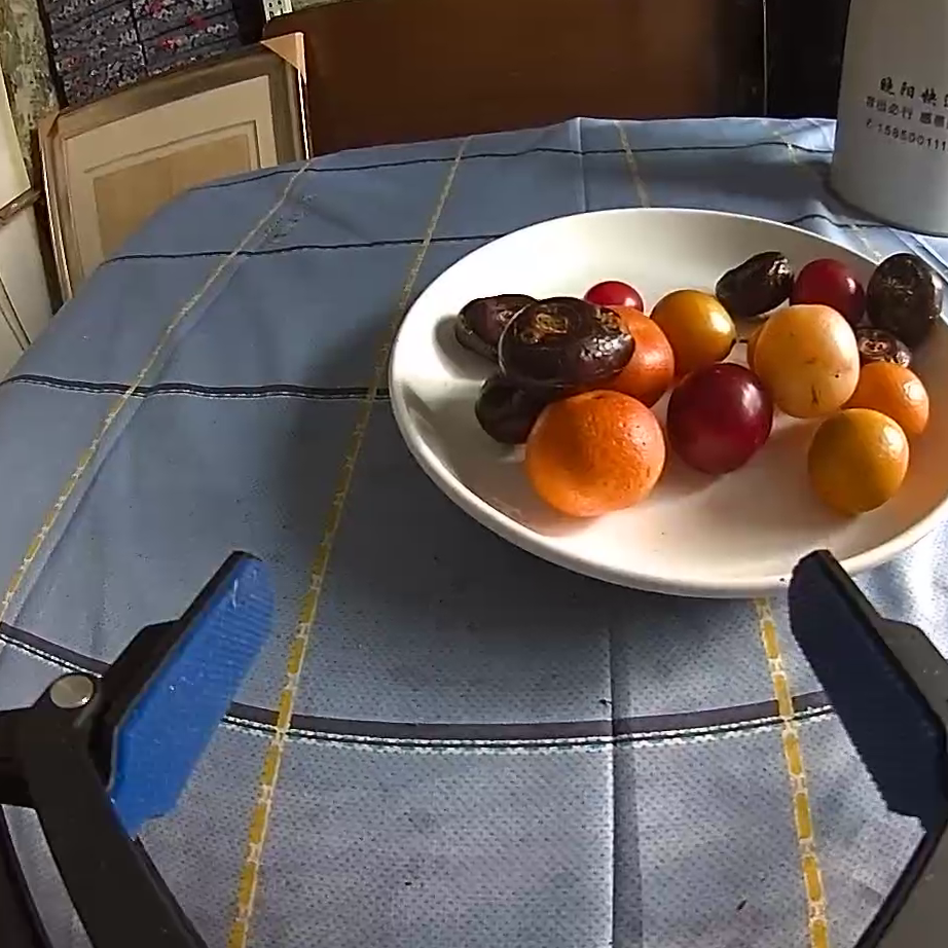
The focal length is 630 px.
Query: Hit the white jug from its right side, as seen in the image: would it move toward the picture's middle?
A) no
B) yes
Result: B) yes
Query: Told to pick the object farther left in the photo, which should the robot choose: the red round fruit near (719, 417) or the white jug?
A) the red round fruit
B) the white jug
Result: A) the red round fruit
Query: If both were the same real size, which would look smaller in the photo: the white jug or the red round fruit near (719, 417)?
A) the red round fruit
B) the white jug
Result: B) the white jug
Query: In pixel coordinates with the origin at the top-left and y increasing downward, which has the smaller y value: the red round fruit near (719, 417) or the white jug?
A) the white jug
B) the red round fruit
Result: A) the white jug
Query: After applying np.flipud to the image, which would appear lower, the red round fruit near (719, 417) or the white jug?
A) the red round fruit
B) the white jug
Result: B) the white jug
